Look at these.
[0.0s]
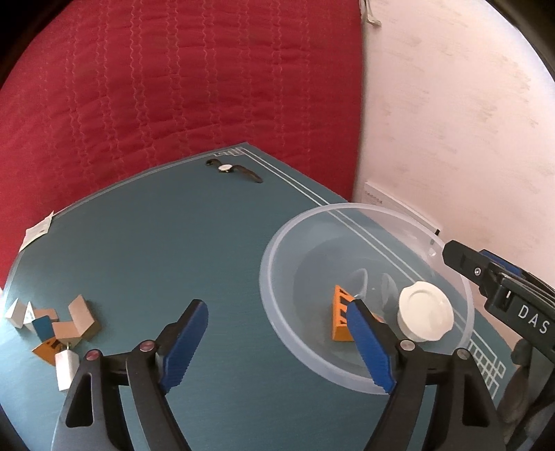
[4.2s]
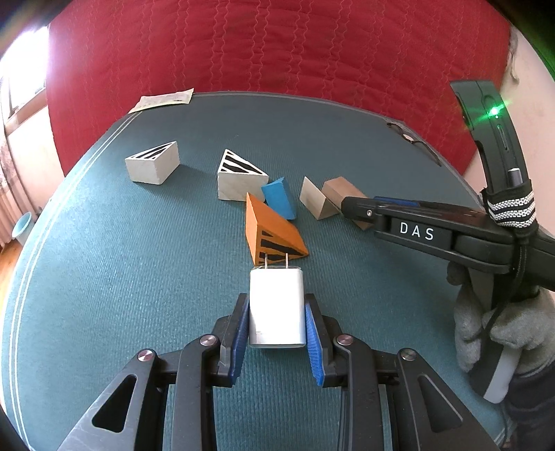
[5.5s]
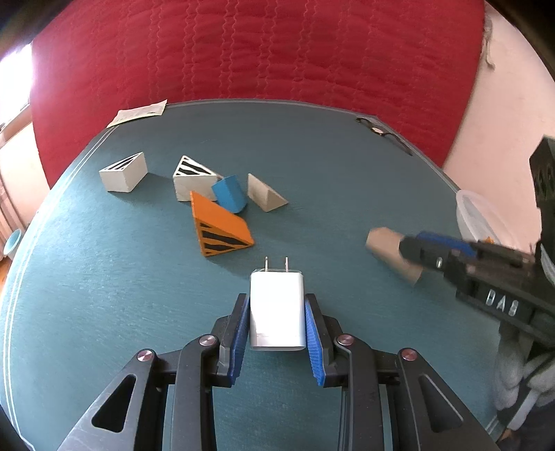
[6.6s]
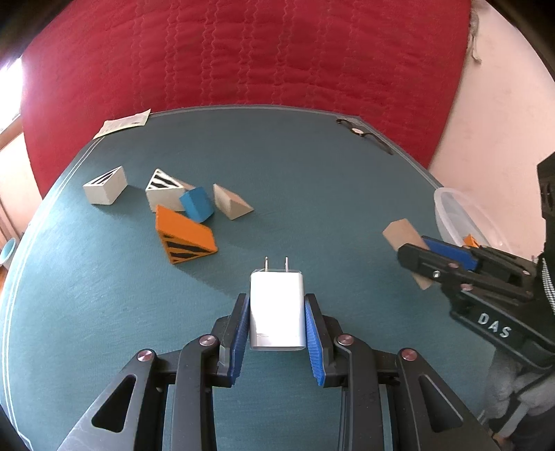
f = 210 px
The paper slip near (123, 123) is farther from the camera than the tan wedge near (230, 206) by 16.6cm.
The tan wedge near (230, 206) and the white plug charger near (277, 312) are 11.7cm apart.
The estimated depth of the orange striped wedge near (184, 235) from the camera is 15.2cm.
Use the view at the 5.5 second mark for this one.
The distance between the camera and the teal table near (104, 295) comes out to 12.0cm.
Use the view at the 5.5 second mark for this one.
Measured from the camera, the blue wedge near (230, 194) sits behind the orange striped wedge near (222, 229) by 2.7cm.
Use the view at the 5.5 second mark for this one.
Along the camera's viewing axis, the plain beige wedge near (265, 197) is 18.4cm out.
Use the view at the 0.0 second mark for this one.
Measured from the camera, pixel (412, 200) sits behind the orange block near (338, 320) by 53.9cm.
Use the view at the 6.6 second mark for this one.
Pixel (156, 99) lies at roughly 41.3cm from the camera.
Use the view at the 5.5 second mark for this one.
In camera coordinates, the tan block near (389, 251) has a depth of 16.3cm.
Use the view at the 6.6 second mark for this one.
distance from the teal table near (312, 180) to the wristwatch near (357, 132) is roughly 29.3cm
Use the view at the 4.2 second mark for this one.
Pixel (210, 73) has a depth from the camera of 39.6cm.
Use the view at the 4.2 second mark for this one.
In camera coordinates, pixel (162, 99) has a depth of 35.5cm.
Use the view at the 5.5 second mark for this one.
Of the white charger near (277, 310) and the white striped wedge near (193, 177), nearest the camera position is the white charger.
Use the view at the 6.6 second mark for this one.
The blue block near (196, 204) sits 17.9cm from the camera.
